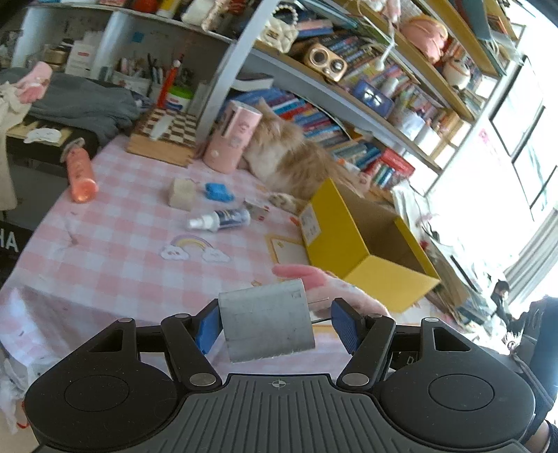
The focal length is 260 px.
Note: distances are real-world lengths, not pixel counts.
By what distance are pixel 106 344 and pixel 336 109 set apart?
3.548 ft

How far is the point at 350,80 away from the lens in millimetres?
719

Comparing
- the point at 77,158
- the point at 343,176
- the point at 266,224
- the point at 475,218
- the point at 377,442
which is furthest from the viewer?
the point at 475,218

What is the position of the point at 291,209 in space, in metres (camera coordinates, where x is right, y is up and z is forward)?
(0.025, 0.069, 0.593)

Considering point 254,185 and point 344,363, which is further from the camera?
point 254,185

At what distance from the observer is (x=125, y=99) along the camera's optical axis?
1.537 ft

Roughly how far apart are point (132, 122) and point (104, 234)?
0.353m

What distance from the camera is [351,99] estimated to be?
2.298 feet

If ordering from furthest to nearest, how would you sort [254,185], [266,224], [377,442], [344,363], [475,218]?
1. [475,218]
2. [254,185]
3. [266,224]
4. [344,363]
5. [377,442]

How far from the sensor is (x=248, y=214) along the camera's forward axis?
0.437 metres

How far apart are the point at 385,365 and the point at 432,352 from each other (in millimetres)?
16

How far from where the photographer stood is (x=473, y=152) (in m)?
1.256

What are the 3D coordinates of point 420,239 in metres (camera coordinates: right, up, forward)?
(0.486, 0.002, 0.816)

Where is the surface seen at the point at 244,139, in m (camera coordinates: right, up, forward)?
(-0.080, 0.225, 0.550)

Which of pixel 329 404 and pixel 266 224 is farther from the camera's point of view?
pixel 266 224

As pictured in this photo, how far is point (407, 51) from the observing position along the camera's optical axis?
62.8 centimetres

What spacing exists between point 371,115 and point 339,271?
653 mm

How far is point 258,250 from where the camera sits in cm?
43.0

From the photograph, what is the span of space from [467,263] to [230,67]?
193.3cm

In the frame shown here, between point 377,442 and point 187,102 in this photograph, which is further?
point 187,102

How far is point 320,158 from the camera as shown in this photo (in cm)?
67.5

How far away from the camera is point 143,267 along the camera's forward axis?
0.284m

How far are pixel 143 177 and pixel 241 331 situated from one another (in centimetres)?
40.2
